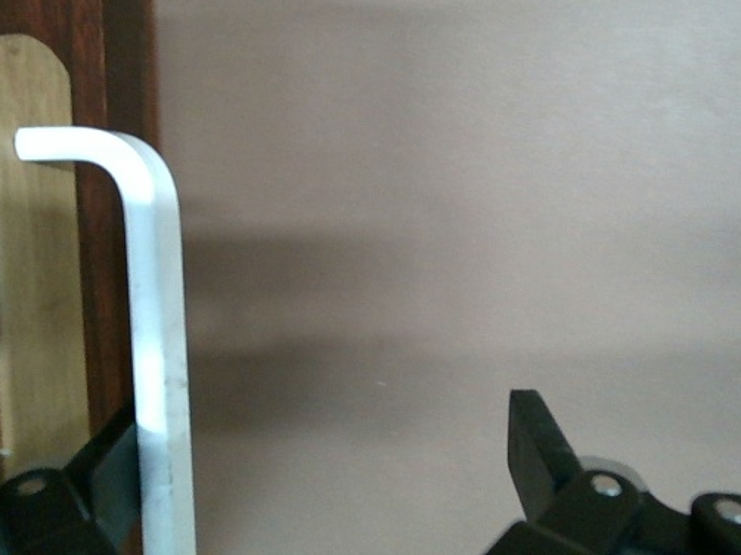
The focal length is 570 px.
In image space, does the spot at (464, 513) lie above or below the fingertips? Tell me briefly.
In the picture, the spot at (464, 513) is below the fingertips.
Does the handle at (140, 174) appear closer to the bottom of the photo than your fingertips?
No.
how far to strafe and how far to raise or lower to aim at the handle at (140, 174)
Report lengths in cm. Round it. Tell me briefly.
Just 4 cm to the left and 7 cm up.
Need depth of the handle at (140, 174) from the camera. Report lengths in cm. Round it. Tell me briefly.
About 12 cm from the camera.
